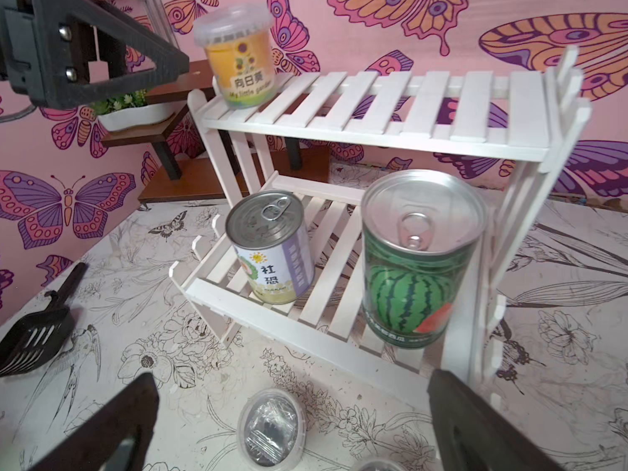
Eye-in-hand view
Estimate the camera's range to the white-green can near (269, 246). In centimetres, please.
23.5 cm from the camera.
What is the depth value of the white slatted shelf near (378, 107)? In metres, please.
The white slatted shelf near (378, 107) sits about 0.227 m away.
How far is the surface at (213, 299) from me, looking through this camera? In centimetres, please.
I'd say 29.3 cm.
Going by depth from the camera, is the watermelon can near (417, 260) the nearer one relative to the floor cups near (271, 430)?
yes
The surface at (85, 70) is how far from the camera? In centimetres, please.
About 17.4 cm.
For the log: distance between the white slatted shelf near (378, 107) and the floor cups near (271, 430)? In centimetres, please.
approx 29.7 cm
